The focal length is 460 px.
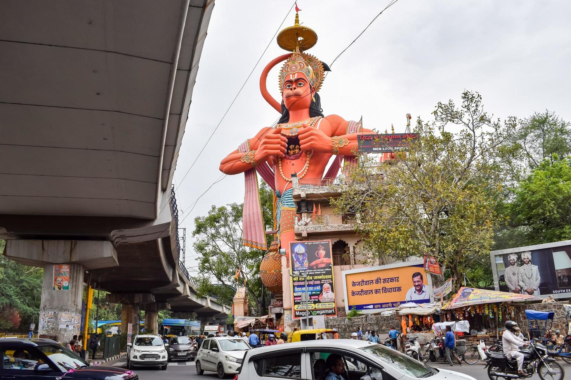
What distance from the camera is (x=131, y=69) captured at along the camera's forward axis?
8727mm

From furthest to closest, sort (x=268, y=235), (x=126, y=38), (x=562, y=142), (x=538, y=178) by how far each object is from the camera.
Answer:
1. (x=268, y=235)
2. (x=562, y=142)
3. (x=538, y=178)
4. (x=126, y=38)

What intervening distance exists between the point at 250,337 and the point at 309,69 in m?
22.3

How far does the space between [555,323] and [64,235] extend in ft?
70.1

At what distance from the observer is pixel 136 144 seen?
38.8 feet

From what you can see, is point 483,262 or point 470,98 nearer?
point 470,98

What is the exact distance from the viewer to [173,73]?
28.9ft

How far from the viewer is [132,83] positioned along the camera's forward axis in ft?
29.9

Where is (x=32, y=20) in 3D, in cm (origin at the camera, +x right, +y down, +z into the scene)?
(-405, -271, 739)

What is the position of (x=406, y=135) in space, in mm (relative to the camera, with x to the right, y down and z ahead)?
(7649, -3431, 29328)

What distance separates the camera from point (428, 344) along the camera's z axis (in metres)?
17.8

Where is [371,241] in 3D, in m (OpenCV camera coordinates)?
(4.46, 2.68, 23.95)

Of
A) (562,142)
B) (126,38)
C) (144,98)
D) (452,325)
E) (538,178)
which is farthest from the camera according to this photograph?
(562,142)

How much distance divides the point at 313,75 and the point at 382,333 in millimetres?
20711

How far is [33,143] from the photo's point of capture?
11.7m

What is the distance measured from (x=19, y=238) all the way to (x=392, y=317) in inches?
726

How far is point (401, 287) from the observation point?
79.4 feet

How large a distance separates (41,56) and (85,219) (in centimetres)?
1193

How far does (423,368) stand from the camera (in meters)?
6.04

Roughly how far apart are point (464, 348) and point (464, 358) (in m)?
0.38

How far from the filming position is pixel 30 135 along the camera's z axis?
11.3 meters

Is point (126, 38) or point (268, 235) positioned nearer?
point (126, 38)

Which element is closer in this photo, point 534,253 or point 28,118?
point 28,118
